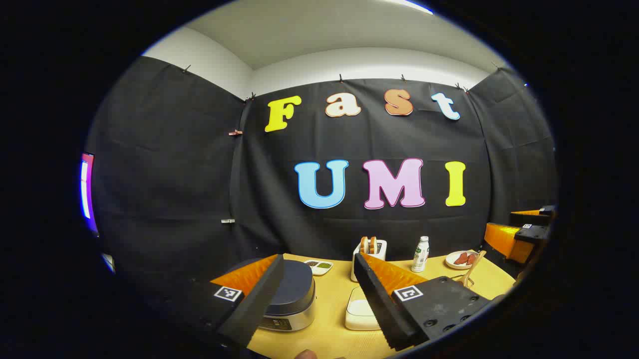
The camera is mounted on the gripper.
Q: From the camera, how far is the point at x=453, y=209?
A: 65.1 centimetres
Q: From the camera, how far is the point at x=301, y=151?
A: 98.6 centimetres
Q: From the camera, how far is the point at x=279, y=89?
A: 111.1 centimetres
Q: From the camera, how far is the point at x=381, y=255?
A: 51.2 centimetres
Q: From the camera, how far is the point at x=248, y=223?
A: 102.5 centimetres
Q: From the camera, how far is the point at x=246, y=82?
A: 124.8 centimetres
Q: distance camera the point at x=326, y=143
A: 95.8 centimetres
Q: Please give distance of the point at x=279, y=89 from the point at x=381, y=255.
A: 145.4 centimetres
